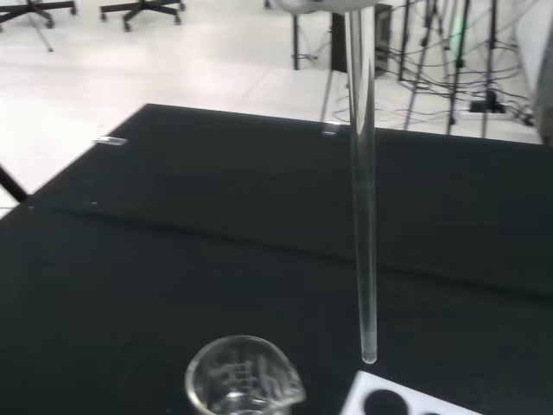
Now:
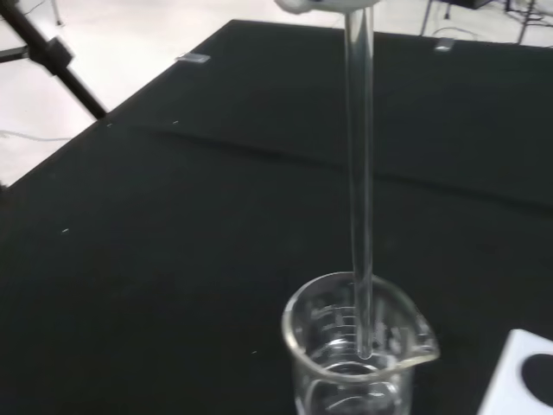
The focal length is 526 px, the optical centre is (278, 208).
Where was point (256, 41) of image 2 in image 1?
[169, 125]
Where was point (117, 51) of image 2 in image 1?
[32, 117]
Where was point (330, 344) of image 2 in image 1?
[228, 397]
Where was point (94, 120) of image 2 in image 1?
[15, 203]
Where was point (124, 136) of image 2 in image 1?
[46, 218]
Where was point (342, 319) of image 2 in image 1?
[235, 375]
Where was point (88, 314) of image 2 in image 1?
[16, 387]
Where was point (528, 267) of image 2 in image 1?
[389, 320]
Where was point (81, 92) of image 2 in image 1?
[3, 178]
